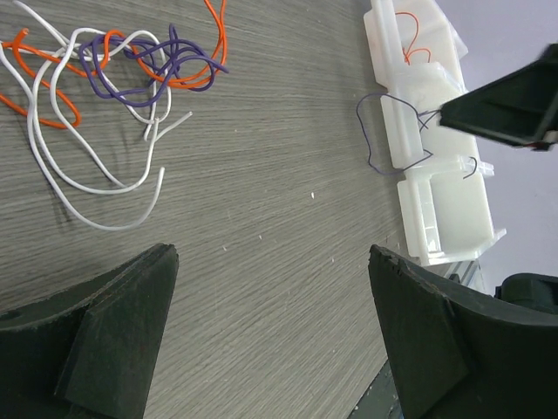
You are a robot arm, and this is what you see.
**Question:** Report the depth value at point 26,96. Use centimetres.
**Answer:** 14.9

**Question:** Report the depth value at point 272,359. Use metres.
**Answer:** 0.233

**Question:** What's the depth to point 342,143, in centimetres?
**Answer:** 36.2

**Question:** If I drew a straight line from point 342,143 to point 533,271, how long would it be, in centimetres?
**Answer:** 58.9

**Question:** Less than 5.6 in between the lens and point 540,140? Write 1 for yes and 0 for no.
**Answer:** 0

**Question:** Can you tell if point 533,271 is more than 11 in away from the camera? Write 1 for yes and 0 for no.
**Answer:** 1

